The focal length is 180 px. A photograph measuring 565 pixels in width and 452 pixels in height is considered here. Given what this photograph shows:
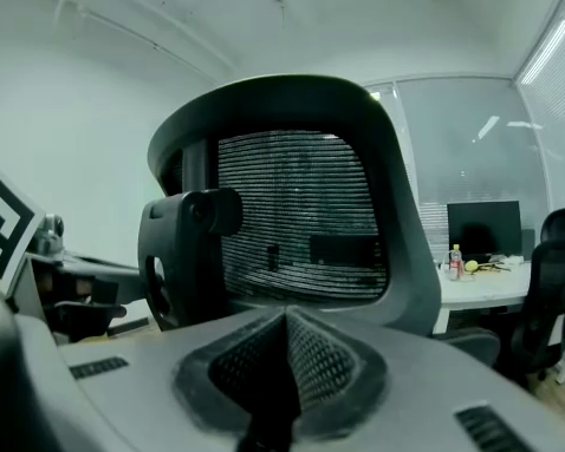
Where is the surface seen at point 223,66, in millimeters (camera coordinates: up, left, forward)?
(2401, 892, 2055)

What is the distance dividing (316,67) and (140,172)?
2224 mm

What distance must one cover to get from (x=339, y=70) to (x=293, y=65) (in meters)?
0.596

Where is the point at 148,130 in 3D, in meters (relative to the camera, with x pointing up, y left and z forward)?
(1.067, 1.520, 1.578)

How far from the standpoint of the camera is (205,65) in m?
1.922

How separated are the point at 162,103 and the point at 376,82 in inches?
93.64

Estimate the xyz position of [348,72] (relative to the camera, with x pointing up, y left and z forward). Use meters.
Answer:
(1.532, -0.657, 1.374)

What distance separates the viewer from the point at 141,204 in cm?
160.1

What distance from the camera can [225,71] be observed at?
6.997ft

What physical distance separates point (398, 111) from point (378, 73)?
47.1 centimetres

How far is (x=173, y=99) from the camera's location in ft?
5.805

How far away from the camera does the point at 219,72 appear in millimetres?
2119

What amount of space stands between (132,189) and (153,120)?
84.6 centimetres

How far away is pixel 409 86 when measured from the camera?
1.114 metres

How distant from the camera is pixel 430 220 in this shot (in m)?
1.135

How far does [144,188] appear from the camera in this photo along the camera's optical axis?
5.329 feet

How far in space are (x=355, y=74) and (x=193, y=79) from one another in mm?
2195

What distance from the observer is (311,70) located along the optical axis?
1555 mm
